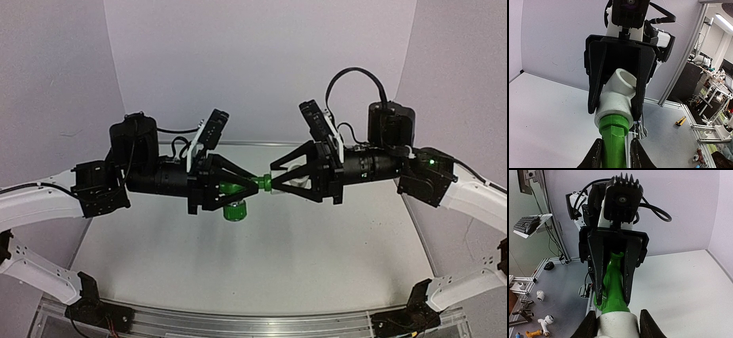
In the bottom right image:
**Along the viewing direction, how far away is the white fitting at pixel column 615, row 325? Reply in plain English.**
Maybe 0.078 metres.

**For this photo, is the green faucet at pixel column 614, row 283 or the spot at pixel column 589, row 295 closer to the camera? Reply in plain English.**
The green faucet at pixel column 614, row 283.

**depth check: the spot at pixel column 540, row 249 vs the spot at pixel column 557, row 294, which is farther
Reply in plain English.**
The spot at pixel column 540, row 249 lies farther out.

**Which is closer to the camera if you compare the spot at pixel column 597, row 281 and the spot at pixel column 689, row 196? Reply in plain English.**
The spot at pixel column 597, row 281 sits closer.

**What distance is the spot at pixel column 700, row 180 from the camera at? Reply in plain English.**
Depth: 0.517 metres.

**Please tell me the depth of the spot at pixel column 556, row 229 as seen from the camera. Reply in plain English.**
Roughly 0.660 metres from the viewpoint.

